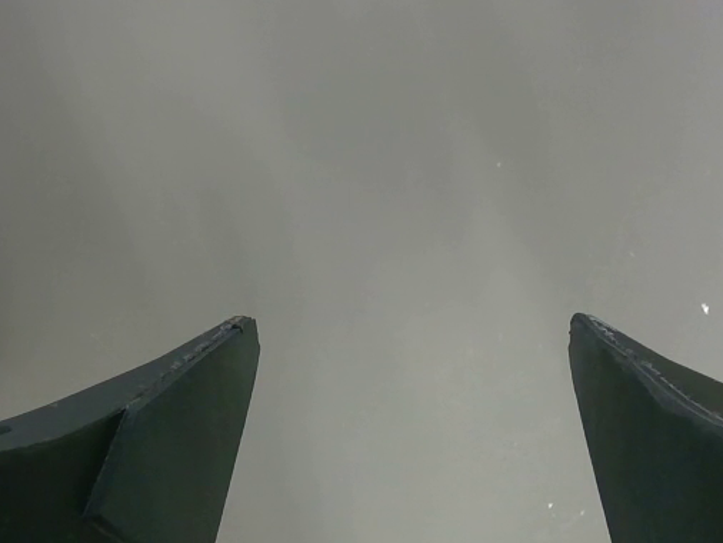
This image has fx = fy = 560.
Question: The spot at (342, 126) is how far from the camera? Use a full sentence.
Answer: The z-distance from the camera to the spot at (342, 126) is 0.33m.

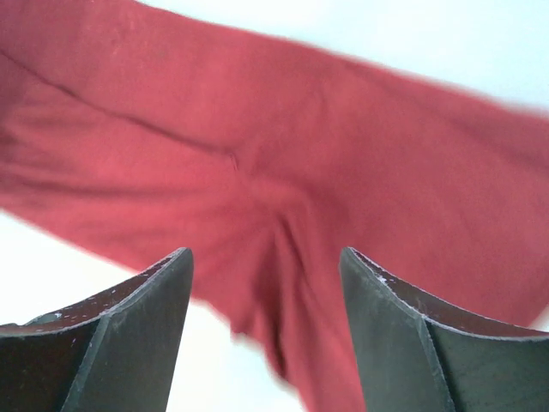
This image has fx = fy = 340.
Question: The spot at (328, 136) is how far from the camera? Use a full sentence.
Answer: The z-distance from the camera to the spot at (328, 136) is 0.24m.

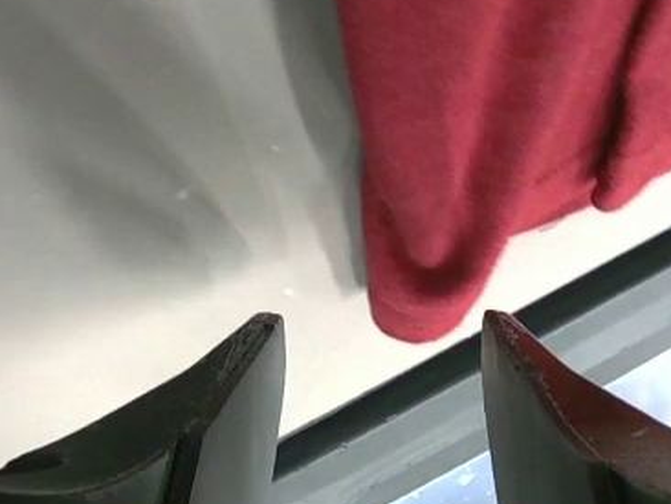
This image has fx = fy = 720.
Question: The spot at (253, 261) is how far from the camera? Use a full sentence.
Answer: The z-distance from the camera to the spot at (253, 261) is 0.16m.

